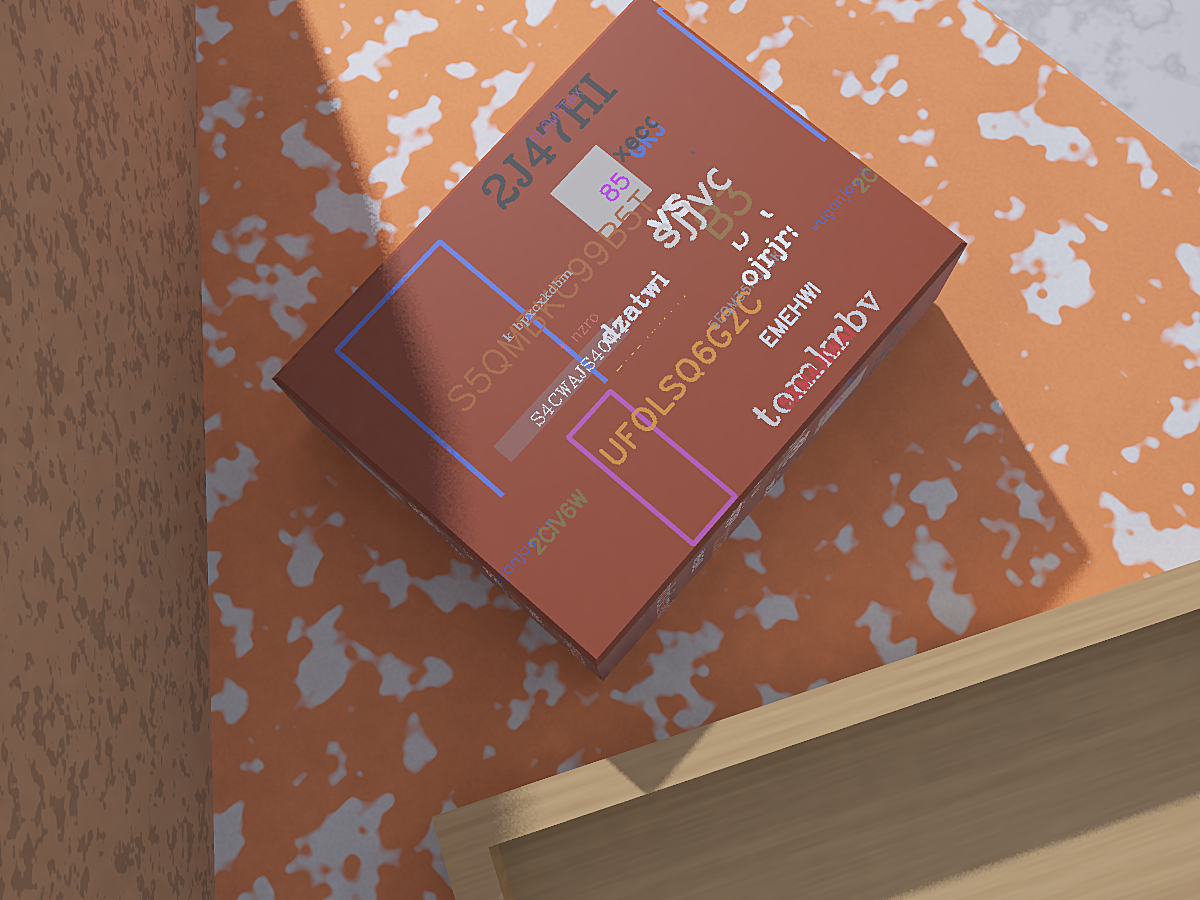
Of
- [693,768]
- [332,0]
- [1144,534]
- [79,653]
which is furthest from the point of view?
[332,0]

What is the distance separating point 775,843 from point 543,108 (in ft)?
0.408

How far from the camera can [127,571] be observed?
0.702ft

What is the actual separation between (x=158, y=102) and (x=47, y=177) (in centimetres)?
5.8

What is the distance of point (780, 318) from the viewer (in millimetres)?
232

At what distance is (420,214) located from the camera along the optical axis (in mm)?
268

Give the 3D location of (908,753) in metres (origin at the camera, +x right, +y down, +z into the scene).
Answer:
(0.050, 0.049, 0.240)

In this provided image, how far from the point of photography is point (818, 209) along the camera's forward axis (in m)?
0.236

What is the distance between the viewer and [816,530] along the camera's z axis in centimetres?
25.2

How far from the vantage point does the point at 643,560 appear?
0.224 meters

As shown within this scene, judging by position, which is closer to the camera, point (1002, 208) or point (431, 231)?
point (431, 231)

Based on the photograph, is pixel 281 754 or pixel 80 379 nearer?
pixel 80 379

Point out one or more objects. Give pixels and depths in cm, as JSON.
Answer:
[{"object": "box", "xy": [621, 330], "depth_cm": 23.2}]

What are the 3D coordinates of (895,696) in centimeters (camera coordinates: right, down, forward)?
(4.5, 3.8, 22.9)

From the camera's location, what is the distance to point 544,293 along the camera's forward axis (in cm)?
23.4

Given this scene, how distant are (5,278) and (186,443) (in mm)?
72

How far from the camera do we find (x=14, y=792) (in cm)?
17.0

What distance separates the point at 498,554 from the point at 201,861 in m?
0.070
